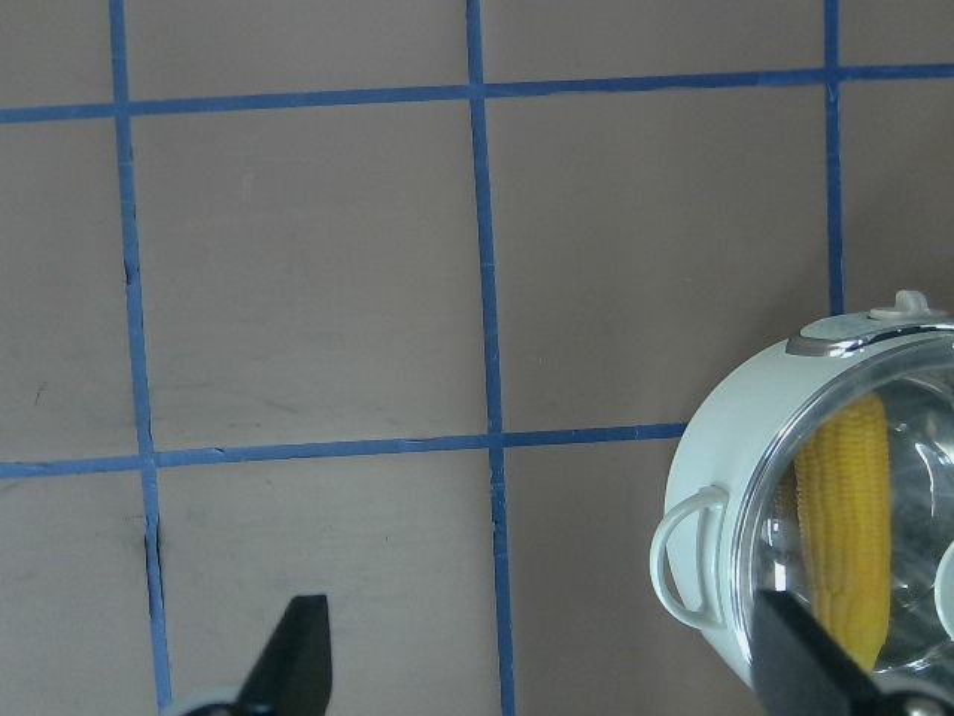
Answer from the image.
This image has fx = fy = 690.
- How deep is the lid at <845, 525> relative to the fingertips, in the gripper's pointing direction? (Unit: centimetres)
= 22.9
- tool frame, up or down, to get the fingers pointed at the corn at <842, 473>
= down
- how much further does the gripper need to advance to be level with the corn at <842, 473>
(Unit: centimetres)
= 22.9
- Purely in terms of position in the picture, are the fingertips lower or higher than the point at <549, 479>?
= lower
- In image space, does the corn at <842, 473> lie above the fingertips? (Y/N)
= Y
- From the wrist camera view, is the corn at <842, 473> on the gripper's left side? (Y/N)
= N
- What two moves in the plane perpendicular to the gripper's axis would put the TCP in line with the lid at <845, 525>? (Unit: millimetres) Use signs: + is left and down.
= -197, 62
